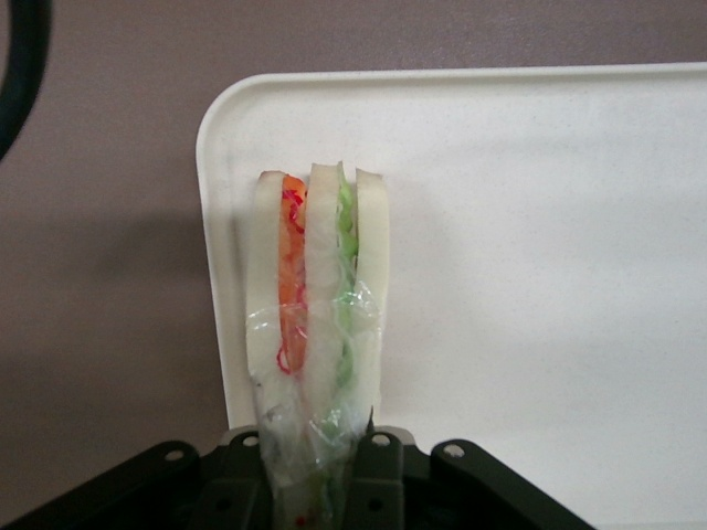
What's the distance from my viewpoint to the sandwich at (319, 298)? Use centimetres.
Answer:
14.8 centimetres
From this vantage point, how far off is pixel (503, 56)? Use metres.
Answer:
0.186 metres
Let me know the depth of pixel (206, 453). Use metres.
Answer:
0.234 metres
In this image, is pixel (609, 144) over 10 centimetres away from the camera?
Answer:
yes
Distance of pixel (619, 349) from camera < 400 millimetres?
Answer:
yes
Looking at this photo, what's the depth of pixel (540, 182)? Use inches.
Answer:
7.8 inches
